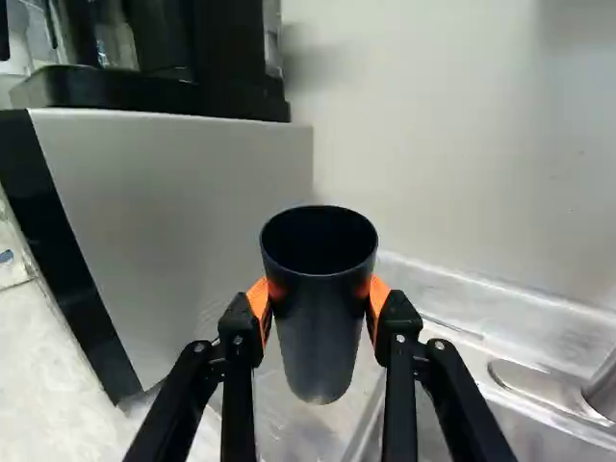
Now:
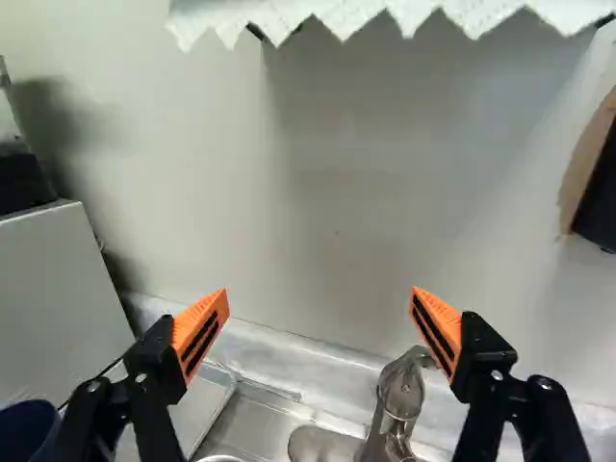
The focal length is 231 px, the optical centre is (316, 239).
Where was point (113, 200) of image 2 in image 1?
[312, 136]
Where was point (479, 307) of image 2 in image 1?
out of view
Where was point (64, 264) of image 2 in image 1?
[295, 174]
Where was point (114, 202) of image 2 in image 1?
[313, 138]
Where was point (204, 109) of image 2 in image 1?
[452, 31]
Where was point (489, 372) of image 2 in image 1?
on the gripper
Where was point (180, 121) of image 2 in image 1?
[418, 48]
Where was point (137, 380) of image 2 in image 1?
on the gripper
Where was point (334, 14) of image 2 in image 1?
out of view
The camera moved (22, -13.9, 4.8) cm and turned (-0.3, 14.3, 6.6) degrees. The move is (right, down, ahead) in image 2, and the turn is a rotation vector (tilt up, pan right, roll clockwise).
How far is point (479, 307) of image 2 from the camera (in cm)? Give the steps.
In image 1: out of view, so can't triangulate
Depth by eye ≈ 29.5 cm
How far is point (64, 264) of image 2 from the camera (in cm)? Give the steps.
In image 1: (295, 174)
Lens distortion: too large to triangulate
Depth by eye ≈ 32.5 cm
